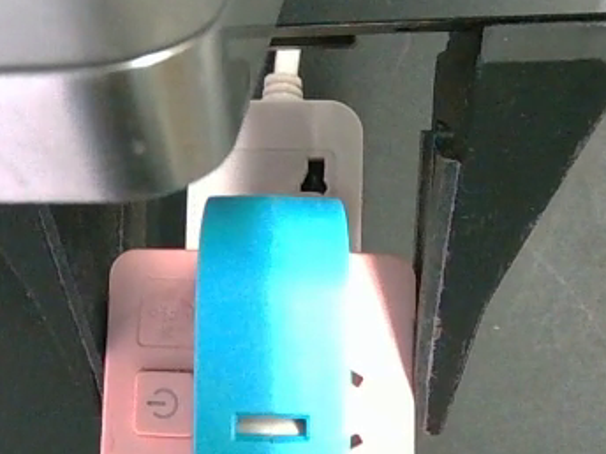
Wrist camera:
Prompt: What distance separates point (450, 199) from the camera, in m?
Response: 0.106 m.

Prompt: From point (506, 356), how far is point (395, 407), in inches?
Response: 3.8 in.

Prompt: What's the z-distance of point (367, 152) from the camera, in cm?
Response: 22.3 cm.

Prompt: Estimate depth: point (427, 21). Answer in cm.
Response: 9.2 cm.

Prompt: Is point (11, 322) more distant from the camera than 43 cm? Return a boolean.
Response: False

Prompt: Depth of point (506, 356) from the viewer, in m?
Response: 0.214 m.

